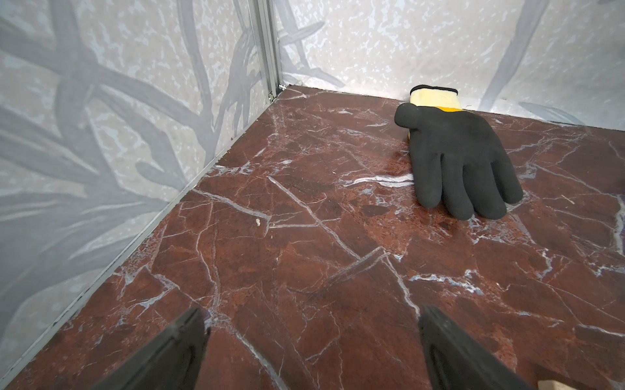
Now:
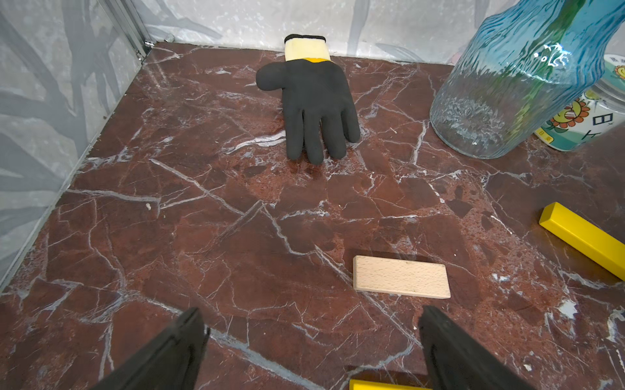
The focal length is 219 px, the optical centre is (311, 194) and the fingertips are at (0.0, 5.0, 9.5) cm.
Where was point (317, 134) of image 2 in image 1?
[461, 184]
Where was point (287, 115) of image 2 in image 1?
[417, 158]
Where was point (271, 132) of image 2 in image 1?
[395, 173]
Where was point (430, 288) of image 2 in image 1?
out of view
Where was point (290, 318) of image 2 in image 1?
out of view
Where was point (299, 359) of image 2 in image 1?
out of view
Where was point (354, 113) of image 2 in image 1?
[510, 167]
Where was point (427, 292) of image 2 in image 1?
out of view
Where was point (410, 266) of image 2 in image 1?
out of view
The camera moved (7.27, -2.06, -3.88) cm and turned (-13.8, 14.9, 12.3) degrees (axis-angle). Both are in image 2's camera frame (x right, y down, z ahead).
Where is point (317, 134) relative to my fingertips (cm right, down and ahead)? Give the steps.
In image 1: (461, 184)
Lens distortion: small
Without the rotation = (461, 184) rotated by (13.8, -14.9, -12.3) degrees = (384, 110)
Shift in x = 384 - 317 = 67 px
Pixels from centre = 384 - 311 = 73 px
Depth = (focal length * move right - pixels from centre * move ahead) / shift = (219 * 7.27 - 73 * (-3.88)) / 67 = (1592.13 - (-283.24)) / 67 = 1875.37 / 67 = 28.0 cm
Right of the camera ~ 0.8 cm
Down from the camera ~ -7.1 cm
Offset = (right, down, depth) - fingertips = (0.8, -7.1, 28.0) - (0.0, 5.0, 9.5) = (0.8, -12.1, 18.5) cm
Is that point where the fingertips would close? no
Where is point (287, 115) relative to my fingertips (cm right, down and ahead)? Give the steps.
In image 1: (417, 158)
Lens distortion: small
Without the rotation = (417, 158) rotated by (13.8, -14.9, -12.3) degrees = (344, 90)
Shift in x = 344 - 287 = 57 px
Pixels from centre = 344 - 311 = 33 px
Depth = (focal length * move right - pixels from centre * move ahead) / shift = (219 * 7.27 - 33 * (-3.88)) / 57 = (1592.13 - (-128.04)) / 57 = 1720.17 / 57 = 30.2 cm
Right of the camera ~ -3.2 cm
Down from the camera ~ -10.1 cm
Offset = (right, down, depth) - fingertips = (-3.2, -10.1, 30.2) - (0.0, 5.0, 9.5) = (-3.2, -15.1, 20.7) cm
Is that point where the fingertips would close? no
